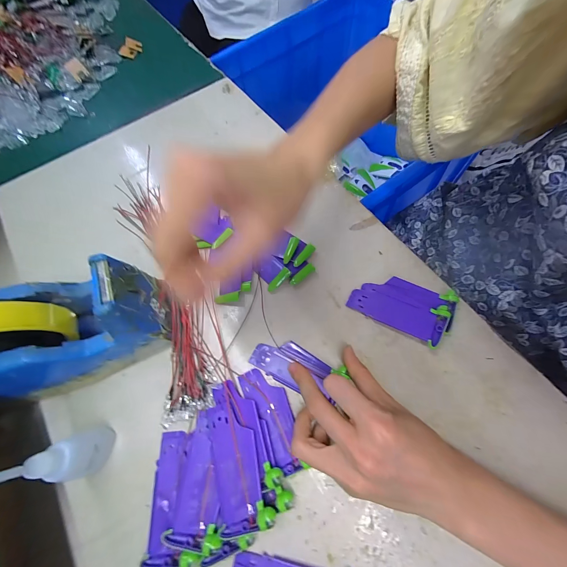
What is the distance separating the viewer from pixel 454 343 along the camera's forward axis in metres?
0.250

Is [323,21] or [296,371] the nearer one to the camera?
[296,371]

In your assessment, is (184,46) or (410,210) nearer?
(410,210)

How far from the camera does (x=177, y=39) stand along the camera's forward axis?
1.589 feet

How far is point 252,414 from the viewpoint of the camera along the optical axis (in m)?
0.227

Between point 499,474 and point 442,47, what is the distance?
0.337m

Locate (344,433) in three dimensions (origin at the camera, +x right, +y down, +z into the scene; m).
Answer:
(0.043, 0.106, 0.184)

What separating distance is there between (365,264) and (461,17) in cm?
20.3

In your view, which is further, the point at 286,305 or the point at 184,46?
the point at 184,46

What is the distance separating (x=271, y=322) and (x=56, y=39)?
1.976 feet

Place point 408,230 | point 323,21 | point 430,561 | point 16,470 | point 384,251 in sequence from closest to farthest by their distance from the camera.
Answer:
point 16,470, point 430,561, point 384,251, point 408,230, point 323,21

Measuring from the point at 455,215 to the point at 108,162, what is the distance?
0.482 m

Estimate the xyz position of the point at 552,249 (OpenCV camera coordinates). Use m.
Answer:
(0.212, -0.027, 0.206)

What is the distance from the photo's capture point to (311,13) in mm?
583

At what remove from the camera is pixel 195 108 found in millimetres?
394

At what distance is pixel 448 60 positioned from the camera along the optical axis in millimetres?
207

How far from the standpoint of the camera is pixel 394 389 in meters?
0.238

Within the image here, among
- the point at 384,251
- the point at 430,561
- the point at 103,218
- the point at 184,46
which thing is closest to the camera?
the point at 430,561

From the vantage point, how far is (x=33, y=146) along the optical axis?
395 mm

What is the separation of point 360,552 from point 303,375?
0.133m

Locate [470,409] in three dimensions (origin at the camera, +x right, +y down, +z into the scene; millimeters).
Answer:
(163, 110, 229)

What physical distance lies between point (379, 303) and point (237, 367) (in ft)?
0.509

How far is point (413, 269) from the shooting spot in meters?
0.281
